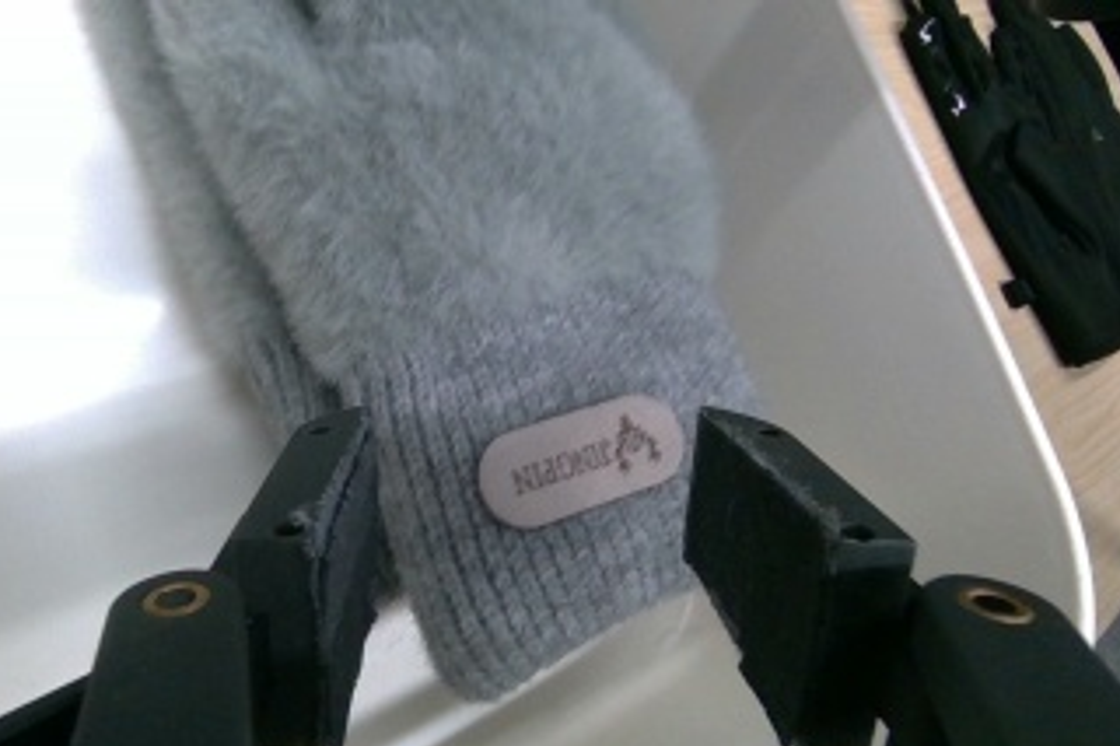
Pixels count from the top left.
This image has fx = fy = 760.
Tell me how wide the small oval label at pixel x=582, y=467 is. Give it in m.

0.018 metres

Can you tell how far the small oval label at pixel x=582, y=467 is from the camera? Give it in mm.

141 millimetres

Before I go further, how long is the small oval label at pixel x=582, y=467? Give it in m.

0.041 metres

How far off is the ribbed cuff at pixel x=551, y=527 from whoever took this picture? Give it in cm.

14.0 centimetres

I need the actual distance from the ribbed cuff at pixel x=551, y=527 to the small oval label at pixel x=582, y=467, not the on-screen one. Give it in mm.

12 millimetres

